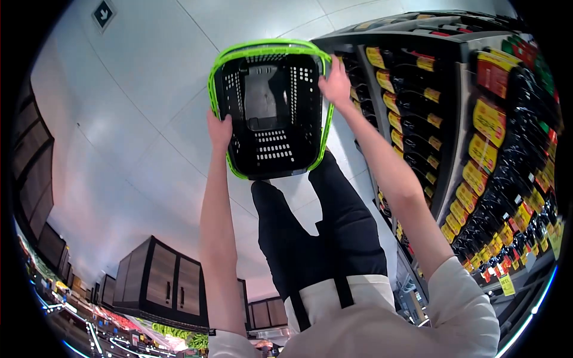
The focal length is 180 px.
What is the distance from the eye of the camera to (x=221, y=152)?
0.395m

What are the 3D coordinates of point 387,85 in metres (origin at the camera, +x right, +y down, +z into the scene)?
(0.315, -0.294, 0.483)

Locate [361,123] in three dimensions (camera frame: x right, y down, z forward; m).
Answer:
(0.145, -0.108, 0.348)

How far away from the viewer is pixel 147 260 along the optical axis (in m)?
1.272

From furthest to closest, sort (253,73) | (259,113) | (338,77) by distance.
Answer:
1. (259,113)
2. (253,73)
3. (338,77)

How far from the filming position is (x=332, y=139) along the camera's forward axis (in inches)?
49.69

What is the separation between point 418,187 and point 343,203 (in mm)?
302

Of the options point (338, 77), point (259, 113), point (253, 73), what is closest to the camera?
point (338, 77)

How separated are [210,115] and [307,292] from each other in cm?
54.7

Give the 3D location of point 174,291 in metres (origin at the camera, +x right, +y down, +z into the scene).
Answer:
(-1.263, 1.251, 1.386)

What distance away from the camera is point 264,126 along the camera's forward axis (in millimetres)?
997

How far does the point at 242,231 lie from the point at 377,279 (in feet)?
6.722

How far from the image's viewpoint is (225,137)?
41.7cm

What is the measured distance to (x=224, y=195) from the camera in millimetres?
359

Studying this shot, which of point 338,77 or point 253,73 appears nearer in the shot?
point 338,77

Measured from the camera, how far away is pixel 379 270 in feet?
1.380

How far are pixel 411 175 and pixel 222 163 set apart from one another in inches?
15.26

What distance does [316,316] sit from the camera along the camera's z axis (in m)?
0.354

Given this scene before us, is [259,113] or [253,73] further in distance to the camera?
[259,113]

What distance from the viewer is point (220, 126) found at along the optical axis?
430 millimetres

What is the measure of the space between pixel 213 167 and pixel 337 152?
1090 millimetres

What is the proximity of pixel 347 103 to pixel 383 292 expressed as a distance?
481 mm
